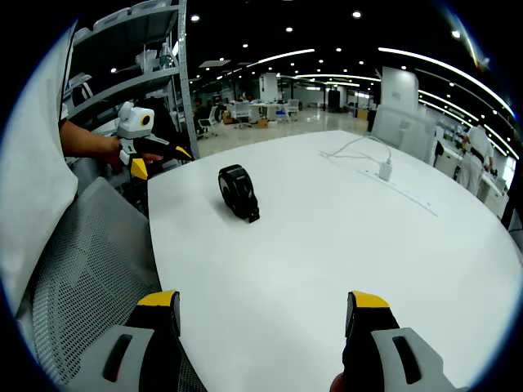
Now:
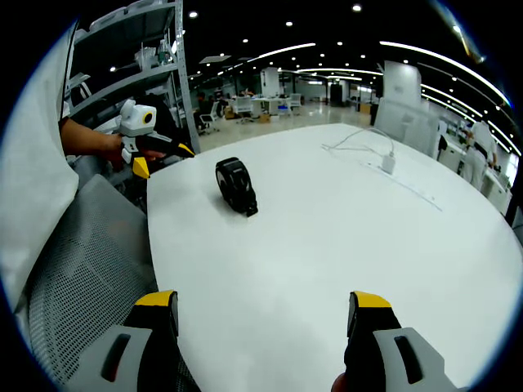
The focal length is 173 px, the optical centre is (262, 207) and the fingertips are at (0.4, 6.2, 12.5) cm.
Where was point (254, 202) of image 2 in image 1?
[256, 208]
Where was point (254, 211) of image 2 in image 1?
[256, 218]
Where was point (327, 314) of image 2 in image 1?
[326, 316]
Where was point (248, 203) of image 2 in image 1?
[251, 210]
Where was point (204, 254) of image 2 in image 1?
[207, 258]
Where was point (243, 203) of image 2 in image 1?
[246, 209]
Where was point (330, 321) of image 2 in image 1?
[329, 322]
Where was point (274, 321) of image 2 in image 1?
[275, 323]
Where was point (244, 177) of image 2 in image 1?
[247, 184]
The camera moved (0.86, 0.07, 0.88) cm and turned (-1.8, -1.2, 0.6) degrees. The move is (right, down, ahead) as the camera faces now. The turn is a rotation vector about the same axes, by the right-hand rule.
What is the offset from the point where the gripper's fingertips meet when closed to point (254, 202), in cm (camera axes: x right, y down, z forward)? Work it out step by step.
In image 1: (256, 208)
Lens distortion: small
With the camera's turn undone = (256, 208) rotated by (1.8, 1.2, -0.6) degrees = (260, 203)
Parallax in x = 260 − 254 = 6 px, too small to triangulate
Depth ≈ 30.0 cm
Right of the camera = (x − centre x) × depth / focal length = (254 − 262) × 30.0 / 173 = -1.4 cm
Down from the camera = (y − centre y) × depth / focal length = (202 − 207) × 30.0 / 173 = -0.9 cm
From the fingertips = (right, down, depth) − fingertips = (-1.4, -0.9, 30.0) − (0.4, 6.2, 12.5) = (-1.8, -7.1, 17.5) cm
Is that point where the fingertips would close? no
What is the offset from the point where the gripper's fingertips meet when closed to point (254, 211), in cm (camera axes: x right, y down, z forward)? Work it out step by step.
In image 1: (256, 218)
Lens distortion: small
With the camera's turn undone = (256, 218) rotated by (1.8, 1.2, -0.6) degrees = (260, 213)
Parallax in x = 260 − 254 = 6 px, too small to triangulate
Depth ≈ 29.6 cm
Right of the camera = (x − centre x) × depth / focal length = (254 − 262) × 29.6 / 173 = -1.4 cm
Down from the camera = (y − centre y) × depth / focal length = (211 − 207) × 29.6 / 173 = 0.7 cm
From the fingertips = (right, down, depth) − fingertips = (-1.4, 0.7, 29.6) − (0.4, 6.2, 12.5) = (-1.8, -5.5, 17.1) cm
Is that point where the fingertips would close? no
